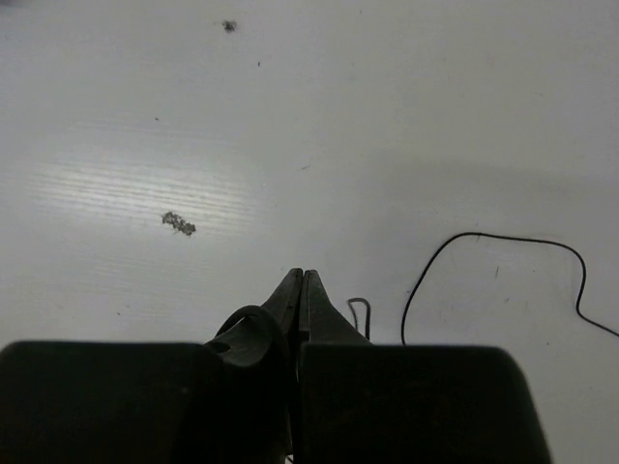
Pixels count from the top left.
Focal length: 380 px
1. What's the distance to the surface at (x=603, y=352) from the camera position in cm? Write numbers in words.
Thirty-six centimetres.
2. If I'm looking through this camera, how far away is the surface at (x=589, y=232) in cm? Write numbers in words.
Thirty-five centimetres.
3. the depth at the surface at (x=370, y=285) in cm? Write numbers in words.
Thirty-four centimetres.
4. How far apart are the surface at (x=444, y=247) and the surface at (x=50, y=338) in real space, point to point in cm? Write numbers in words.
Thirty-five centimetres.
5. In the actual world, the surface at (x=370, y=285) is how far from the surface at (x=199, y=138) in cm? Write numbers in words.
Nineteen centimetres.
